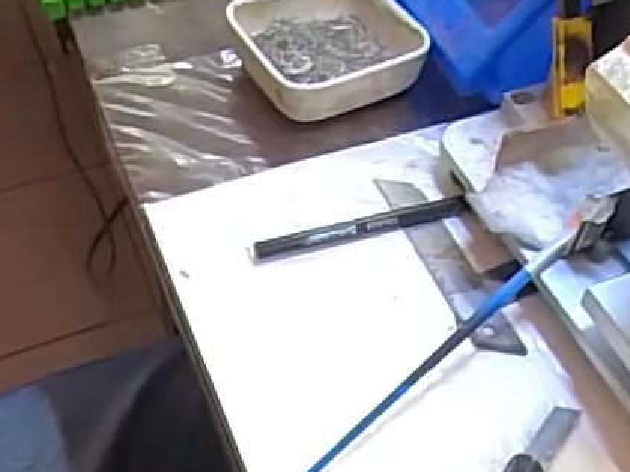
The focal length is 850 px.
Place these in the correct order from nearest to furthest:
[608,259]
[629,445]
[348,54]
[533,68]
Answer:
[629,445] < [608,259] < [533,68] < [348,54]

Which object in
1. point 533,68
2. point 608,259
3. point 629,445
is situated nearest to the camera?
point 629,445

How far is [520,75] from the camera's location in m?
0.383

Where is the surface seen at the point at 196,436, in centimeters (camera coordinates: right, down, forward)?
(-6.0, 10.0, 44.0)

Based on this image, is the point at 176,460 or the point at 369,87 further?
the point at 176,460

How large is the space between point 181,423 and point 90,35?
0.211 metres

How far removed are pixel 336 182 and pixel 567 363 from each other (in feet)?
0.405

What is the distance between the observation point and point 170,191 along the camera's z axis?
38.1 cm

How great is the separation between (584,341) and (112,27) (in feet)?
0.980

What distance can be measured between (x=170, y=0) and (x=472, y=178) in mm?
226

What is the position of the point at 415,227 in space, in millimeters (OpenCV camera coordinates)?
(43, -4, 366)

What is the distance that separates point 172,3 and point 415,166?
0.610 ft

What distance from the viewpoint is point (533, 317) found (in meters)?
0.336

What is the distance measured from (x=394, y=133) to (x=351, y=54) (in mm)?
51

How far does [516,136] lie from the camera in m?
0.341

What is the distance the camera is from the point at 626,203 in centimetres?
31.8

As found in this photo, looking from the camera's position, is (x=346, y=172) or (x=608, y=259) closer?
(x=608, y=259)

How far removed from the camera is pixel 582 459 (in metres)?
0.299

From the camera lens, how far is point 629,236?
0.331 meters

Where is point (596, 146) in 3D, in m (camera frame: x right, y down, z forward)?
(0.120, -0.038, 0.364)

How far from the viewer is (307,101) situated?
1.259ft

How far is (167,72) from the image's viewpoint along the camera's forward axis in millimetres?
432
